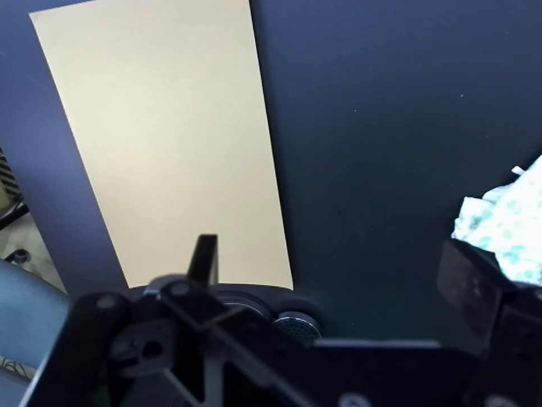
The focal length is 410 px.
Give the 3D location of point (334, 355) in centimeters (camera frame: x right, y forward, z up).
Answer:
(1.4, 9.0, -3.3)

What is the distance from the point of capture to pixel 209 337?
93mm

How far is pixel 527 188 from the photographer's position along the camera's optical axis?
507mm

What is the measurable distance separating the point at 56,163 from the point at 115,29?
9.76 inches

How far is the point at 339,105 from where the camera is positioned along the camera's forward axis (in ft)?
1.741

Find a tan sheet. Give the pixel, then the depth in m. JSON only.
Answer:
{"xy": [172, 124], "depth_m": 0.582}

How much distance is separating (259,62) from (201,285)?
0.448 metres

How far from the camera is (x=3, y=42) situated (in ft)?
1.893

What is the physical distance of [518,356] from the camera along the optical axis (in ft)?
0.284

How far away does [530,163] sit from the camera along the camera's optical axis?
0.518 metres

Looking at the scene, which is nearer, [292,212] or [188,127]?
[188,127]

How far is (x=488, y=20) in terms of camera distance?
0.459 metres

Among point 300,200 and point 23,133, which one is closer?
point 300,200

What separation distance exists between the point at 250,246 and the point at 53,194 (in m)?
0.348

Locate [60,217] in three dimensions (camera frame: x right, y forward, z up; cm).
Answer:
(-36.8, 70.9, -2.5)

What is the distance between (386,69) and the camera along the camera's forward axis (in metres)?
0.500

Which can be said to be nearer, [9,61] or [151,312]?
[151,312]

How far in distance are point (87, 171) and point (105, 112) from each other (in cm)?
11.0
